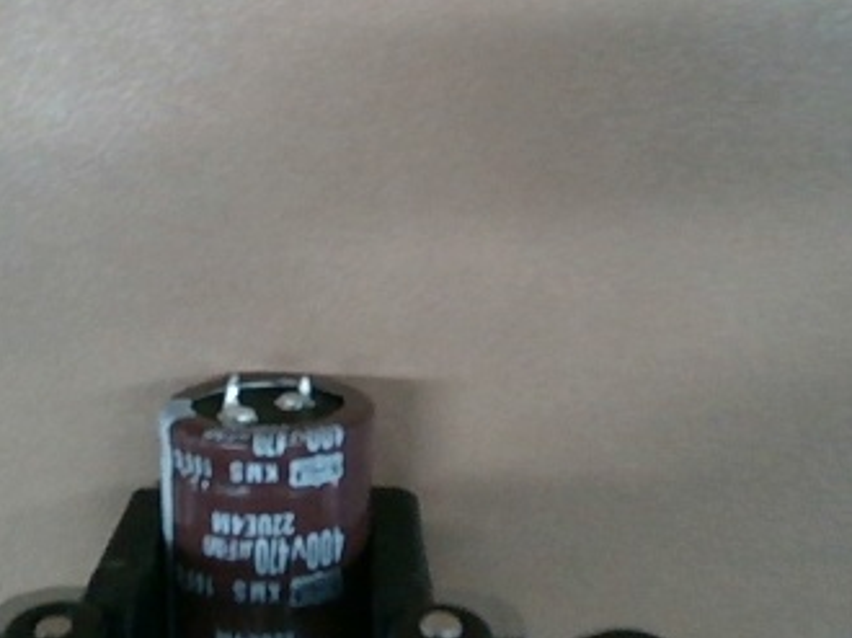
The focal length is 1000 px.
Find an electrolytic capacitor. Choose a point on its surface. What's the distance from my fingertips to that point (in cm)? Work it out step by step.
Where the fingertips would meet: at (270, 583), depth ≈ 16.4 cm
Electrolytic capacitor: at (259, 466), depth ≈ 12.6 cm
Forward = object depth - fingertip depth = 12.6 - 16.4 = -3.8 cm
Right of the fingertips ≈ 0.1 cm
Down from the fingertips ≈ -2.9 cm
Total distance = sqrt(forward^2 + right^2 + down^2) = sqrt((-3.8)^2 + 0.1^2 + (-2.9)^2) = 4.8 cm
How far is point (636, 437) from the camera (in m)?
0.15
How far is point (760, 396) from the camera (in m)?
0.15
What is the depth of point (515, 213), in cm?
15.0
